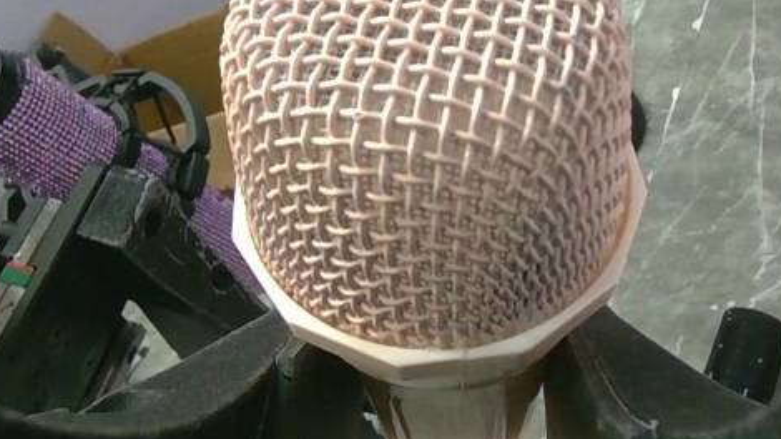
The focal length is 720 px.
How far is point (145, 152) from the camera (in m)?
0.29
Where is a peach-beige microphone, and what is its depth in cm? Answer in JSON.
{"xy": [431, 117], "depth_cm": 6.5}
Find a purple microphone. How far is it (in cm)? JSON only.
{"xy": [57, 133], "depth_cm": 25.8}
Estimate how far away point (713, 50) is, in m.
0.58
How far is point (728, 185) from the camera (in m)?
0.51
